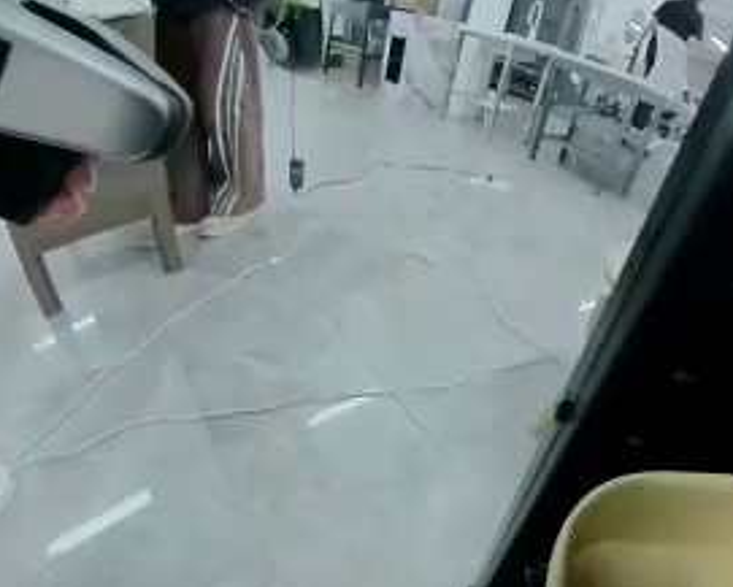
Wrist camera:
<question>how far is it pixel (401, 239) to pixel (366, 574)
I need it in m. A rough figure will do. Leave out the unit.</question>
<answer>1.23</answer>
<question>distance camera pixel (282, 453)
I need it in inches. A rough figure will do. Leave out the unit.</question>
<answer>34</answer>
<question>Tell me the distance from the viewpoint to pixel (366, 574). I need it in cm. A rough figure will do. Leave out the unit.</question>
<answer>63</answer>
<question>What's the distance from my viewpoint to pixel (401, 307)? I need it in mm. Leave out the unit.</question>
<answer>1280</answer>
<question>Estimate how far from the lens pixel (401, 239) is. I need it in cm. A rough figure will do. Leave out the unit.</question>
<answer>165</answer>
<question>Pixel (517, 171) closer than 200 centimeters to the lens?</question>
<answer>No</answer>
